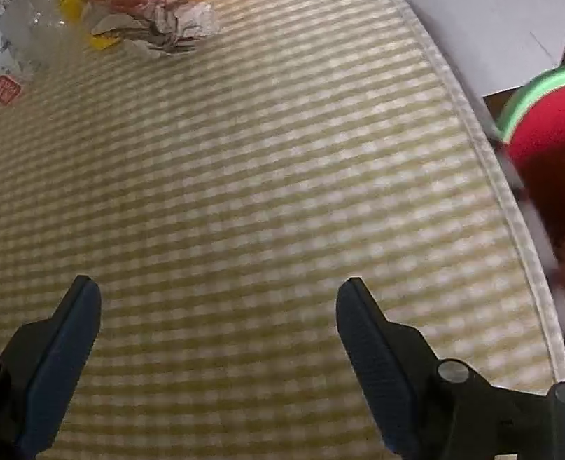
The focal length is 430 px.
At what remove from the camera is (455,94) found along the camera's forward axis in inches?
7.97

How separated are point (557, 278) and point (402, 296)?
0.07 m

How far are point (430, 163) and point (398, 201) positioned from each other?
0.03m

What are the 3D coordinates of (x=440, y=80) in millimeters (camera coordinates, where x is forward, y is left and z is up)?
(208, -86, 76)

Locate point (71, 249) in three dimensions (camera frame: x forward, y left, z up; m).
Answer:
(0.228, 0.122, -0.014)

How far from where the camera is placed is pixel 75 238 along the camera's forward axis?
230 mm

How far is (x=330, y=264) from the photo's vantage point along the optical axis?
7.47 inches

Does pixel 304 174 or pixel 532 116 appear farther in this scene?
pixel 532 116

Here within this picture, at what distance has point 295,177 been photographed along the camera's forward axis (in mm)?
210

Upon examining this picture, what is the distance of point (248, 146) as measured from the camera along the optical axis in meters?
0.22

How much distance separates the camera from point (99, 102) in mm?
270

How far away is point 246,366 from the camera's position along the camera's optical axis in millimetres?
182

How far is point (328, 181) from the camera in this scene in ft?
0.67

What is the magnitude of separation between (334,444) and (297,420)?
19 millimetres

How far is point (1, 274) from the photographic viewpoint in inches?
9.26

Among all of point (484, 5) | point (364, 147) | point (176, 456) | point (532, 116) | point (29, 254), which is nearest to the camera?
point (176, 456)

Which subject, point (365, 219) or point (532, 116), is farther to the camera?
point (532, 116)

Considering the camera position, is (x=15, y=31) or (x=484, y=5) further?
(x=484, y=5)

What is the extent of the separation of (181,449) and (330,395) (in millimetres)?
71

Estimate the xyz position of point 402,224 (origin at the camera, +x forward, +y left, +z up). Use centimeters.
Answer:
(18.8, -5.4, 0.2)

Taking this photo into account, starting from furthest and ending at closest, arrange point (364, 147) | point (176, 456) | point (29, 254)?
point (29, 254) → point (364, 147) → point (176, 456)

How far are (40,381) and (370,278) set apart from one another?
140mm

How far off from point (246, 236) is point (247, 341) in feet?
0.17
